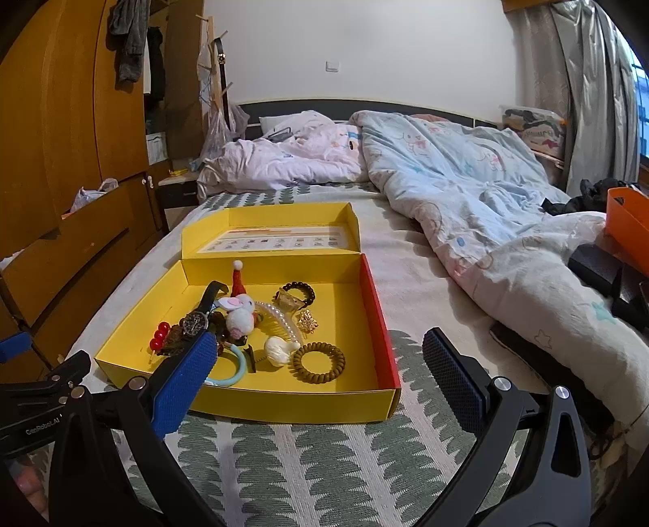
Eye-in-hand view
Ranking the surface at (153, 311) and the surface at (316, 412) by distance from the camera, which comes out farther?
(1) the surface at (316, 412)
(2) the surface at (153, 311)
2
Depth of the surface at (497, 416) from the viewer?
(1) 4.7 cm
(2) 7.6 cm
1
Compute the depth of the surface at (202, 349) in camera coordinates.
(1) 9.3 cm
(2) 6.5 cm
1
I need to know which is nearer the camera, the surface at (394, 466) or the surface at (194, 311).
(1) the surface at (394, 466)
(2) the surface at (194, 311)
1
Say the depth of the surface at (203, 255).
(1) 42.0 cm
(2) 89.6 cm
1
